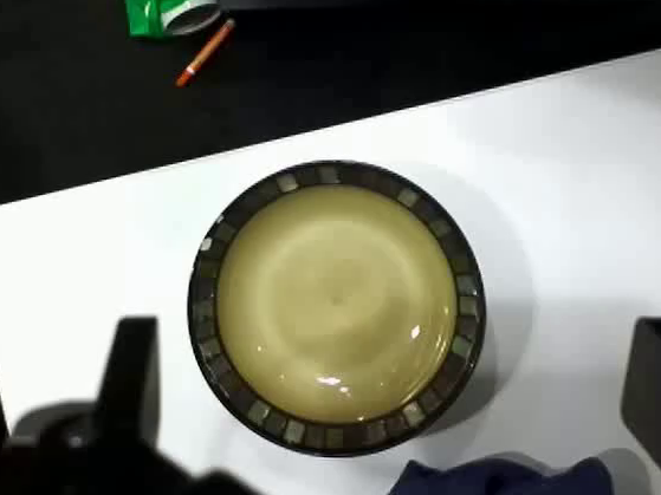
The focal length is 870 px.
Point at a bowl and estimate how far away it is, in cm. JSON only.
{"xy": [337, 303], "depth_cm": 63.5}
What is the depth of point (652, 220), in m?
0.609
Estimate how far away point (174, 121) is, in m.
1.456
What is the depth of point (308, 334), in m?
0.640
